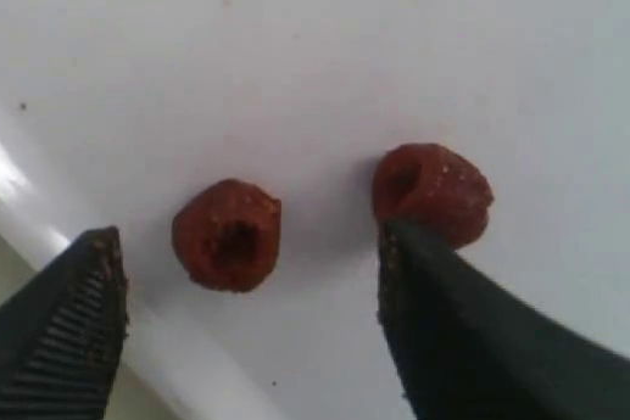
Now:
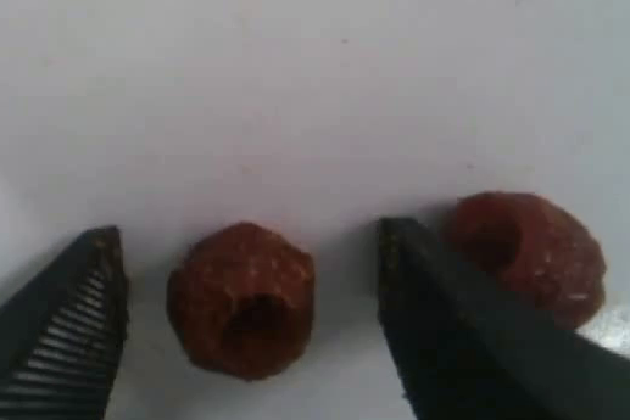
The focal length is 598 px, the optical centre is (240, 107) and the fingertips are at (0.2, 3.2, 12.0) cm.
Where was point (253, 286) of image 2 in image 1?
[233, 214]
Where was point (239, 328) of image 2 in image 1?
[226, 254]
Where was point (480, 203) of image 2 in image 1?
[399, 153]
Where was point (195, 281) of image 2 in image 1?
[192, 216]
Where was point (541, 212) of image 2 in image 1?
[437, 154]
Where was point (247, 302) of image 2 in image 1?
[230, 226]
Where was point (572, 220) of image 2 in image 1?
[463, 161]
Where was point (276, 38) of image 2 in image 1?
[244, 37]
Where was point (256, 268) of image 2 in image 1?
[236, 202]
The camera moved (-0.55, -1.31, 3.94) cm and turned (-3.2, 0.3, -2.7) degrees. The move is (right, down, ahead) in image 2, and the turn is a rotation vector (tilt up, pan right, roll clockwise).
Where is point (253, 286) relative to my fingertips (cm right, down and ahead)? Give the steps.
Same point in image 1: (233, 214)
Lens distortion: small
Without the rotation = (233, 214) rotated by (3.2, -0.3, 2.7) degrees = (226, 179)
Disparity in y = 179 - 286 = -107 px
Pixels from centre = 179 - 107 = 72 px
Depth = (focal length * move down - pixels from centre * move ahead) / disparity = (598 * (-1.31) - 72 * 3.94) / (-107) = (-783.38 - 283.68) / (-107) = -1067.06 / (-107) = 10.0 cm
Right of the camera = (x - centre x) * depth / focal length = (253 - 240) * 10.0 / 598 = 0.2 cm
Down from the camera = (y - centre y) * depth / focal length = (286 - 107) * 10.0 / 598 = 3.0 cm
Offset = (right, down, depth) - fingertips = (0.2, 3.0, 10.0) - (0.2, 3.2, 12.0) = (0.0, -0.2, -2.0) cm
Would closing now pinch that exact spot? yes
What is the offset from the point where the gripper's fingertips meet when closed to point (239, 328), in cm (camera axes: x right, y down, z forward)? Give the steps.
Same point in image 1: (226, 254)
Lens distortion: small
Without the rotation = (226, 254) rotated by (3.2, -0.3, 2.7) degrees = (217, 218)
Disparity in y = 218 - 328 = -110 px
Pixels from centre = 218 - 107 = 111 px
Depth = (focal length * move down - pixels from centre * move ahead) / disparity = (598 * (-1.31) - 111 * 3.94) / (-110) = (-783.38 - 437.34) / (-110) = -1220.72 / (-110) = 11.1 cm
Right of the camera = (x - centre x) * depth / focal length = (239 - 240) * 11.1 / 598 = 0.0 cm
Down from the camera = (y - centre y) * depth / focal length = (328 - 107) * 11.1 / 598 = 4.1 cm
Offset = (right, down, depth) - fingertips = (0.0, 4.1, 11.1) - (0.2, 3.2, 12.0) = (-0.2, 0.9, -0.9) cm
Would closing now pinch that exact spot? yes
